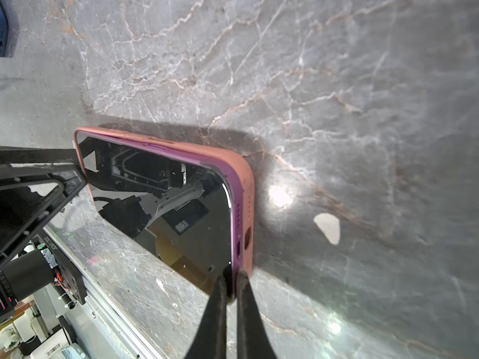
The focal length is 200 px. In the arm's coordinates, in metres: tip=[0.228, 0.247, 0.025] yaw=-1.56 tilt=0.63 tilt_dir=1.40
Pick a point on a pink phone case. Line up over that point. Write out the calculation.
Pink phone case: at (212, 157)
Where the gripper would land: (246, 265)
Error right in the image: about -0.012 m
Error up in the image: about 0.055 m
Image right, in the arm's axes = (cos(yaw), sin(yaw)) = (cos(-1.56), sin(-1.56)) = (0.011, -1.000)
Image up, in the arm's axes = (-sin(yaw), cos(yaw)) = (1.000, 0.011)
Move = error right * image right + error up * image up = -0.012 * (0.011, -1.000) + 0.055 * (1.000, 0.011) = (0.055, 0.013) m
Goal = tip + move = (0.228, 0.247) + (0.055, 0.013) = (0.283, 0.260) m
Distance to move = sqrt(0.055^2 + 0.013^2) = 0.057 m
Lined up before moving (within 0.02 m)? 0.057 >= 0.02, so no
